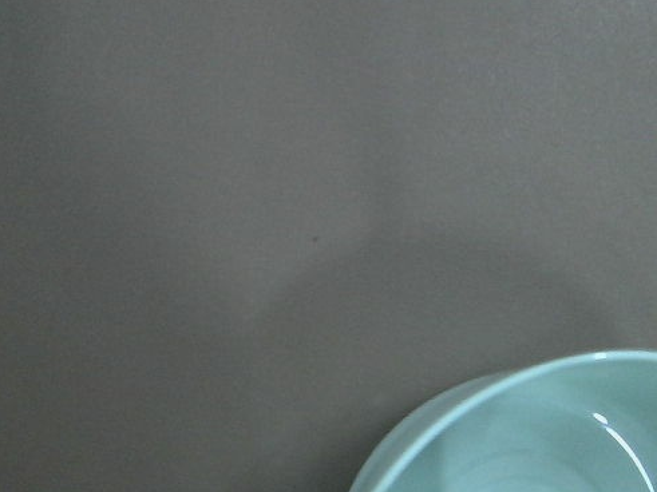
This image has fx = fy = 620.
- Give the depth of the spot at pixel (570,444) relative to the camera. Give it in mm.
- about 166 millimeters
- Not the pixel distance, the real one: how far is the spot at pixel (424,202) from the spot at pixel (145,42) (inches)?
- about 3.2 inches
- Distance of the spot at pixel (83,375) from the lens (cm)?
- about 14.9 centimeters
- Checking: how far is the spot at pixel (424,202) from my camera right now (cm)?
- about 16.4 centimeters
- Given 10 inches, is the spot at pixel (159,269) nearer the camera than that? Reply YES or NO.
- YES
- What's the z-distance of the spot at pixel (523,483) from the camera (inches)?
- about 6.5 inches
